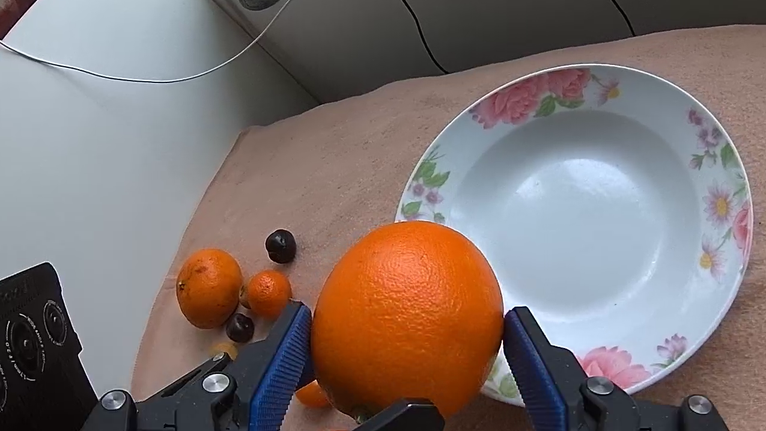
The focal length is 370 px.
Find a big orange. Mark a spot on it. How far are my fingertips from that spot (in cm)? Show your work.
Where the fingertips would meet: at (406, 318), depth ≈ 12.9 cm
Big orange: at (402, 305), depth ≈ 9.7 cm
Forward = object depth − fingertip depth = 9.7 − 12.9 = -3.2 cm
Right of the fingertips ≈ -0.1 cm
Down from the fingertips ≈ -1.3 cm
Straight-line distance = √(forward² + right² + down²) = √((-3.2)² + (-0.1)² + (-1.3)²) = 3.5 cm
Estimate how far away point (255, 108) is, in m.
0.528
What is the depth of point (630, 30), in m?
0.317
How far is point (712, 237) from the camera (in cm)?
11.4
